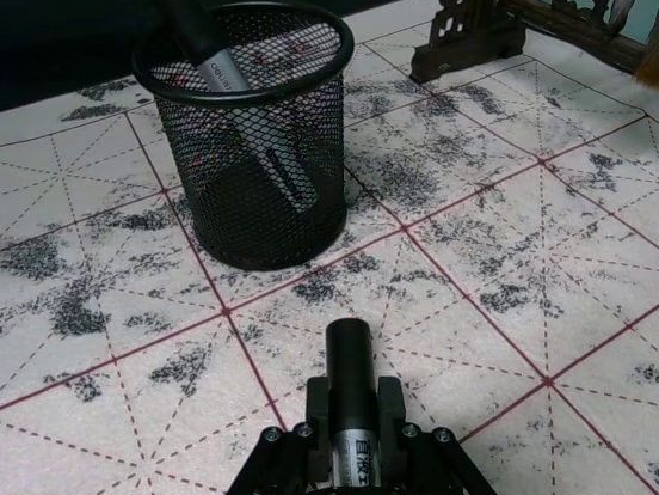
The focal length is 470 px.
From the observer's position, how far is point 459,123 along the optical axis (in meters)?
0.315

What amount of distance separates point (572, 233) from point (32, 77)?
0.411 m

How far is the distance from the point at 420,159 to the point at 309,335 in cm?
14.0

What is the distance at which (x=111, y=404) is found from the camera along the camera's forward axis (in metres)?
0.190

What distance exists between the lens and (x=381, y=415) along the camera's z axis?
0.151 metres

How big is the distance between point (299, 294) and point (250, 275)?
1.09 inches

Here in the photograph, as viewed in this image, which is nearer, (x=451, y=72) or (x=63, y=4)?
(x=451, y=72)

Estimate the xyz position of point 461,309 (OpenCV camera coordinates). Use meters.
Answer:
(0.061, 0.028, 0.216)

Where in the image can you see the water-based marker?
(350, 405)

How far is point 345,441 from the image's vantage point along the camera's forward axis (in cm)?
15.0

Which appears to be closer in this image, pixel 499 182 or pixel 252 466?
pixel 252 466

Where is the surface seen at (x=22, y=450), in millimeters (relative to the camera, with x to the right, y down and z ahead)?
(-117, 77, 179)

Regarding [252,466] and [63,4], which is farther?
[63,4]

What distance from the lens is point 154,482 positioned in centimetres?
17.0

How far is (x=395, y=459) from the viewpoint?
0.141 m

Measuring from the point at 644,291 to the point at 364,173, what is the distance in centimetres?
15.6

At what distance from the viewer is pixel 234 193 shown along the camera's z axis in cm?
20.1

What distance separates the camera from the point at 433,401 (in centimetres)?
18.7
